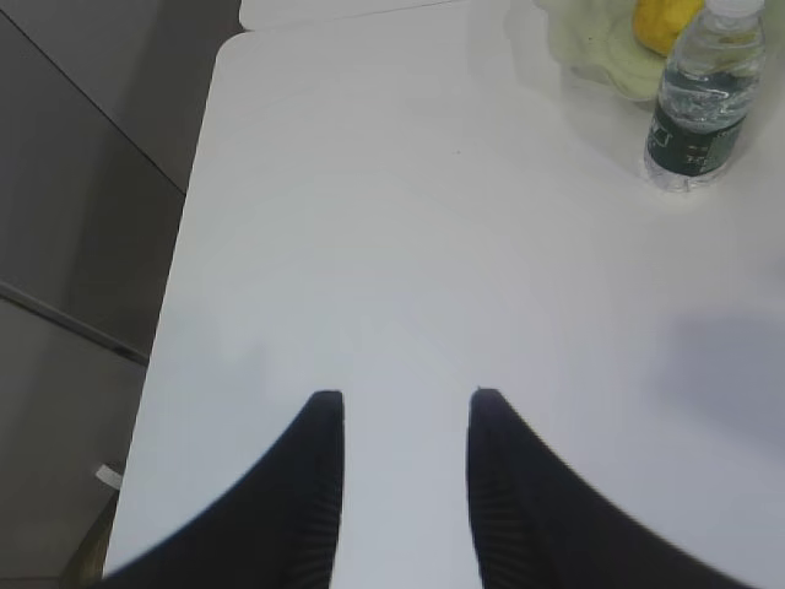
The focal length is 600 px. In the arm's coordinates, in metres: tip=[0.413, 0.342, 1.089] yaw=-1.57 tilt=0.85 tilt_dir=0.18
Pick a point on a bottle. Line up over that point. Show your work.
Bottle: at (709, 82)
Where the gripper would land: (491, 537)
Gap right in the picture ≈ 0.157 m
Gap up in the picture ≈ 0.257 m
Picture right, in the arm's axes = (cos(yaw), sin(yaw)) = (cos(-1.57), sin(-1.57)) = (0.001, -1.000)
Picture up, in the arm's axes = (-sin(yaw), cos(yaw)) = (1.000, 0.001)
Move = gap right × picture right + gap up × picture up = 0.157 × (0.001, -1.000) + 0.257 × (1.000, 0.001) = (0.257, -0.157) m
Target = tip + move = (0.413, 0.342) + (0.257, -0.157) = (0.670, 0.185) m
Distance to move = √(0.257² + (-0.157)²) = 0.301 m
Lined up before the move (within 0.02 m)? 0.301 ≥ 0.02, so no
